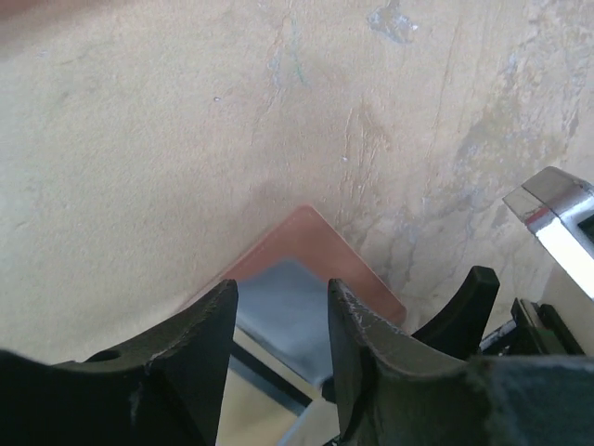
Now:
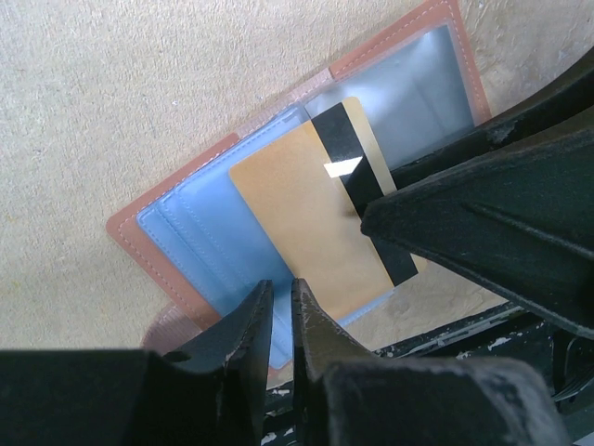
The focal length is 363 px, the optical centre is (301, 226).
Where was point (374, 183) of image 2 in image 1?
moved
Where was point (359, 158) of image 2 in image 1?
moved
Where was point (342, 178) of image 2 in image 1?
moved
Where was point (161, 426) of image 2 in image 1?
on the gripper
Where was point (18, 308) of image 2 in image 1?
out of view
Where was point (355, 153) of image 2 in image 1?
moved
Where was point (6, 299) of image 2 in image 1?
out of view
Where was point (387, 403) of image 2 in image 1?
on the gripper
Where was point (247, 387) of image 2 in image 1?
on the gripper
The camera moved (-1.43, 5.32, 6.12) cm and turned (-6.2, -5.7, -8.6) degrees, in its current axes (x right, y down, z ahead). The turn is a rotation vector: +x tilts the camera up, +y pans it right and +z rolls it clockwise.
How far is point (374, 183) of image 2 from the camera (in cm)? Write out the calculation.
Match in image 1: it moved, so can't triangulate
Depth ≈ 14.3 cm
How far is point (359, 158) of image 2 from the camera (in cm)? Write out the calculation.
Match in image 1: it moved, so can't triangulate
Depth ≈ 13.8 cm
